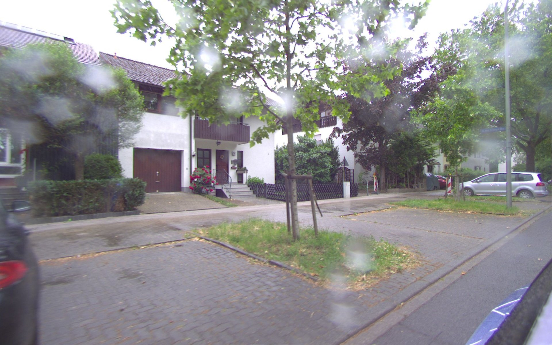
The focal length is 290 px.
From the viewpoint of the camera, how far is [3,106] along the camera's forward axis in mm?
8559

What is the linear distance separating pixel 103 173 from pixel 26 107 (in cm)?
331

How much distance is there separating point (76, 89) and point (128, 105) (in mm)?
1786

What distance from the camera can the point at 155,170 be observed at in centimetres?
1445

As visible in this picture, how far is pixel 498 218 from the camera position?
9.56 meters

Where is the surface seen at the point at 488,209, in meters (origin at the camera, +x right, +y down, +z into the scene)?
(8.33, 1.50, 11.00)

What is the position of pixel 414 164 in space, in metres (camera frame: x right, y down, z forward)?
(11.37, -0.36, 22.78)

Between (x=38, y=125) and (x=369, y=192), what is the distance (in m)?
19.7

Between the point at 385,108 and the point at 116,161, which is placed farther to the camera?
the point at 385,108

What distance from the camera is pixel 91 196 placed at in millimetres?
9020

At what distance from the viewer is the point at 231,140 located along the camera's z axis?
17.0m

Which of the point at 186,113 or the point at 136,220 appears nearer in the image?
the point at 186,113

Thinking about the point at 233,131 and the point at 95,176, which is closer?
the point at 95,176

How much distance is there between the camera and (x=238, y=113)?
7516 mm

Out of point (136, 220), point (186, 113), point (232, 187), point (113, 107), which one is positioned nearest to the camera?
point (186, 113)

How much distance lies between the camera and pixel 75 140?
32.7 feet

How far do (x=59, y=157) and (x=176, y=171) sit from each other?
5.08 meters

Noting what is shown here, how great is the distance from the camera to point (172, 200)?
12714 millimetres

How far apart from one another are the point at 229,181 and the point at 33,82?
9.43 metres

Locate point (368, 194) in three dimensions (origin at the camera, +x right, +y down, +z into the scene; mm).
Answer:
(6758, 1694, 20084)

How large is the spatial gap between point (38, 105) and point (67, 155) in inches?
158

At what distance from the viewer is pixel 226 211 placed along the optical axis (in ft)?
35.8

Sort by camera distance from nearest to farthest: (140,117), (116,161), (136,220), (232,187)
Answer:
(136,220), (116,161), (140,117), (232,187)
